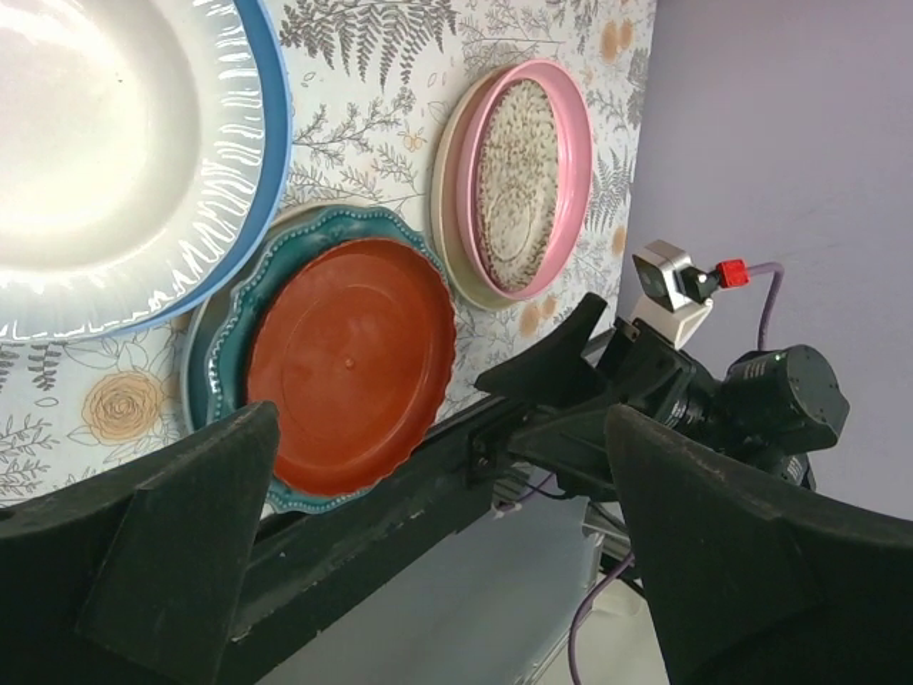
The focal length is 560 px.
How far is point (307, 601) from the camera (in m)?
0.441
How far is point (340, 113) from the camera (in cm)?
35.0
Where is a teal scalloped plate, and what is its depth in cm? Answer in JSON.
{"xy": [331, 227], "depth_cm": 32.9}
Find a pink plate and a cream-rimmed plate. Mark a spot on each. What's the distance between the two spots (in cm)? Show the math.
Pink plate: at (572, 117), depth ≈ 50.8 cm
Cream-rimmed plate: at (131, 113), depth ≈ 26.0 cm
Difference in the image plane ≈ 28.2 cm
Depth difference = 50.8 - 26.0 = 24.8 cm
Straight-line distance = √(difference in the image plane² + depth difference²) = √(28.2² + 24.8²) = 37.6 cm
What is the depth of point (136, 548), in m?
0.082
